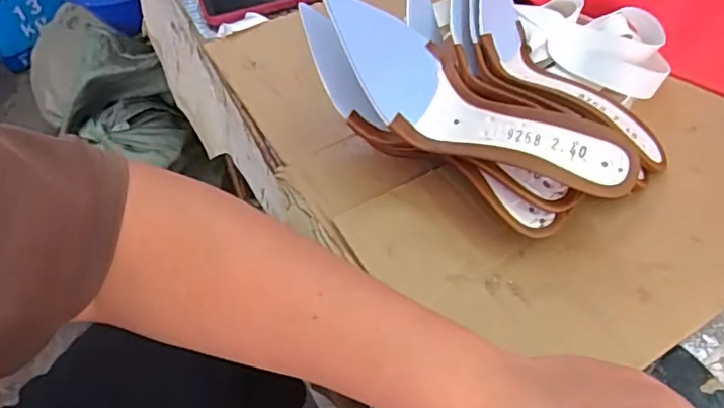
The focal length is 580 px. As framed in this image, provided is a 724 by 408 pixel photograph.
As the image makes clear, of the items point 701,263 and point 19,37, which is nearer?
point 701,263

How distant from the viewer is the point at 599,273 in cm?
40.4

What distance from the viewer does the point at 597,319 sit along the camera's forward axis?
0.382 meters

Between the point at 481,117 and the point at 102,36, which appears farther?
the point at 102,36

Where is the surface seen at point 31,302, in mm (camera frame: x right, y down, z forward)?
(-136, 41, 249)

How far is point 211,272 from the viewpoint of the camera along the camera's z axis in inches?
11.46

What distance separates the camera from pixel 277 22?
2.144 feet

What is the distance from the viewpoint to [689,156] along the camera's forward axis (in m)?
0.470

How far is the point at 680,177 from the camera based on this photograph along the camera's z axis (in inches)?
17.85

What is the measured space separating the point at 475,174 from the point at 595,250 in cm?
10.3

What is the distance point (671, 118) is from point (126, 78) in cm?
96.1

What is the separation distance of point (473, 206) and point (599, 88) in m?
0.153

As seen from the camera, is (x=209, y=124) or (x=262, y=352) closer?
(x=262, y=352)

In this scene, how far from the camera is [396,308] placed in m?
0.286

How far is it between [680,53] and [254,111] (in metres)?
0.409

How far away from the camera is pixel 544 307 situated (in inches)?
15.56

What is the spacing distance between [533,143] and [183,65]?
0.570 m

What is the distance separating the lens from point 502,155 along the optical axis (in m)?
0.410

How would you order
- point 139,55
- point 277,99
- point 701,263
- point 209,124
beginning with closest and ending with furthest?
1. point 701,263
2. point 277,99
3. point 209,124
4. point 139,55

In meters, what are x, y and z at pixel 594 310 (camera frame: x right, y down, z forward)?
(0.156, 0.071, 0.387)

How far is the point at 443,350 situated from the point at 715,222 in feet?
0.917

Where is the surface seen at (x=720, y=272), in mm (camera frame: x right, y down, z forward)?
(248, 48, 394)

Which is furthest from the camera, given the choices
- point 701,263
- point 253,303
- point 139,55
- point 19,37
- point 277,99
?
point 19,37
